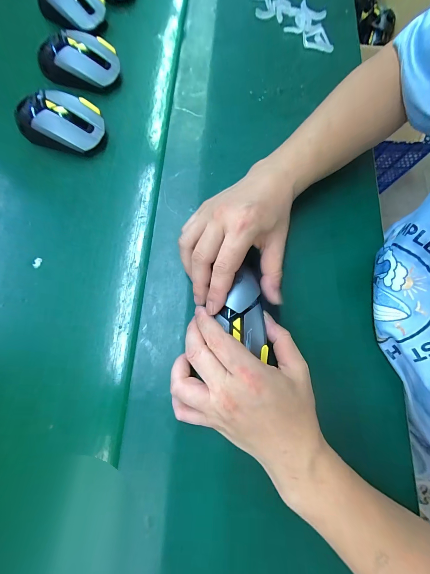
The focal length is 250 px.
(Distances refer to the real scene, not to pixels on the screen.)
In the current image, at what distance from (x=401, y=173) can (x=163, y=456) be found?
4.076ft

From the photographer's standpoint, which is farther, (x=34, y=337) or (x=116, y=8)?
(x=116, y=8)

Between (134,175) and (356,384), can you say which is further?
(134,175)

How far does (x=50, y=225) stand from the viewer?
0.305m

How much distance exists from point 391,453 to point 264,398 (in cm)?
16.4

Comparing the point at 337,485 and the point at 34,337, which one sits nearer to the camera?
the point at 337,485

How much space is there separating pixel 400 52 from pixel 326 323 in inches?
11.52

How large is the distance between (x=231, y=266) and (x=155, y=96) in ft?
1.044

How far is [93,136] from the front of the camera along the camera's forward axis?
0.321 m

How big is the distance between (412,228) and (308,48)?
1.217 ft

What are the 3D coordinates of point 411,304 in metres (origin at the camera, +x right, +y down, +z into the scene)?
(0.201, 0.018, 0.255)

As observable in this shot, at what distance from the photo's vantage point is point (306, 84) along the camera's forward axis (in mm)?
382

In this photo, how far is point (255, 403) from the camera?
0.659 ft

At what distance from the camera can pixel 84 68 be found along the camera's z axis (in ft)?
1.134

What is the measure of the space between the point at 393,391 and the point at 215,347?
216 millimetres

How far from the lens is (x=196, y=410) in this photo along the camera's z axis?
0.724 ft

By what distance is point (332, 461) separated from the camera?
205 millimetres

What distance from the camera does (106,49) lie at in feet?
1.178

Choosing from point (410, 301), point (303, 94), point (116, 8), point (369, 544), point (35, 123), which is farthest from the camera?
point (116, 8)

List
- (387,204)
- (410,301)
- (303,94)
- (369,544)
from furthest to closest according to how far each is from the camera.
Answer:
(387,204) → (303,94) → (410,301) → (369,544)

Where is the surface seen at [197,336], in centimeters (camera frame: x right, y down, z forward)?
(-1.6, 4.6, 23.3)

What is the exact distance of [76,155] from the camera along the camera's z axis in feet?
1.101

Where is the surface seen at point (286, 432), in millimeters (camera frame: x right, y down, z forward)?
(57, 116, 199)
